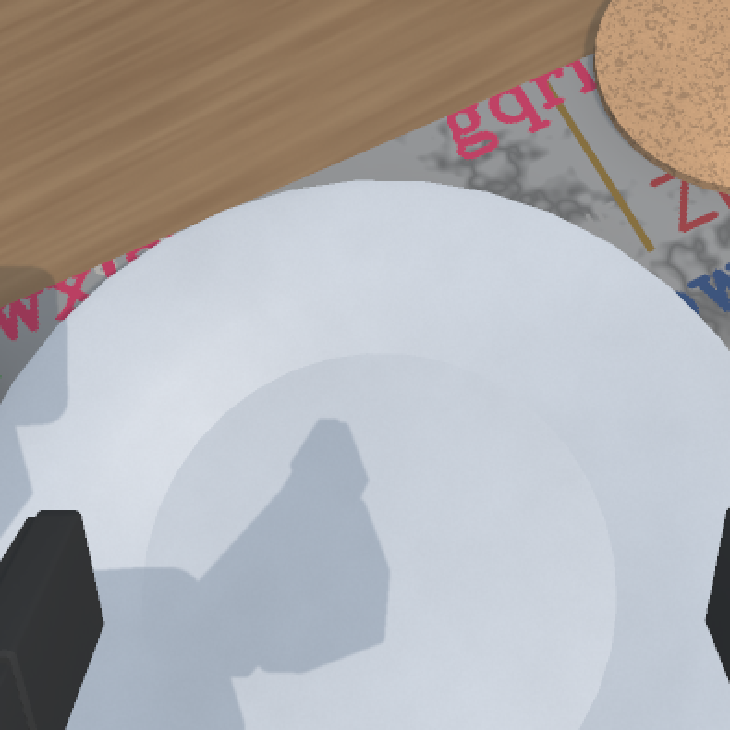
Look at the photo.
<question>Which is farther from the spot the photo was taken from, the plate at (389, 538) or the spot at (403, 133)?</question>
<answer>The spot at (403, 133)</answer>
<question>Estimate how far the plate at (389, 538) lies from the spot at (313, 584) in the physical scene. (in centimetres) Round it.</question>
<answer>About 2 centimetres</answer>
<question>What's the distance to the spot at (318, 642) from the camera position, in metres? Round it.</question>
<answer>About 0.25 metres</answer>
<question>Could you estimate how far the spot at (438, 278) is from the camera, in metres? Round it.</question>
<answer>About 0.27 metres</answer>
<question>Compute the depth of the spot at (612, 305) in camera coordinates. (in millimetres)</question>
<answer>About 258 millimetres</answer>
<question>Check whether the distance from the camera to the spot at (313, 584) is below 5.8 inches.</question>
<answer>No</answer>
